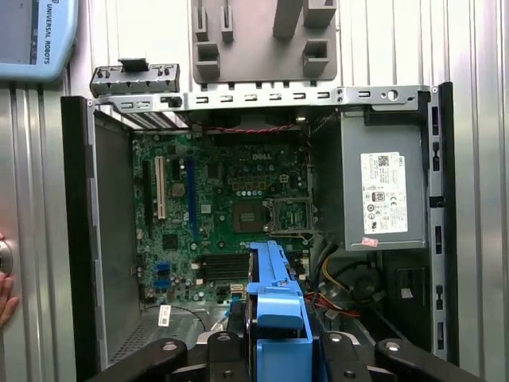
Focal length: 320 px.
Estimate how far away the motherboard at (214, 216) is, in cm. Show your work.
Real span ≈ 24.4 cm
Endpoints: (136, 219), (312, 214)
Span in pixels = √((312 − 136)² + (219 − 214)²) = 176 px
Distance from the camera = focal length × real span / span in pixels = 320 × 24.4 / 176 = 44.4 cm
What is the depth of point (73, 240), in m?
0.284
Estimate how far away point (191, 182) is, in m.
0.432
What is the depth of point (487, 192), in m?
0.464
